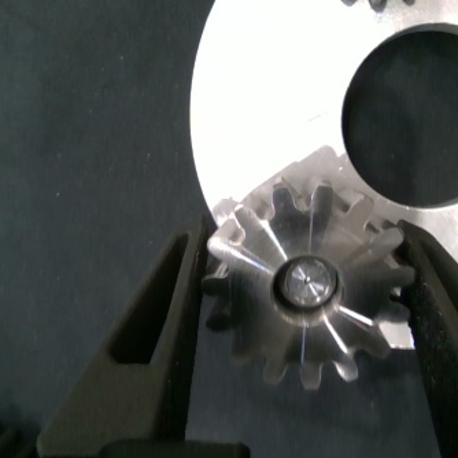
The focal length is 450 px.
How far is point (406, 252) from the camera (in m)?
0.111
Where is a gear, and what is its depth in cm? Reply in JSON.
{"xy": [307, 279], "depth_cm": 10.0}
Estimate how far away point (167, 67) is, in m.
0.135
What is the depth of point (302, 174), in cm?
12.6
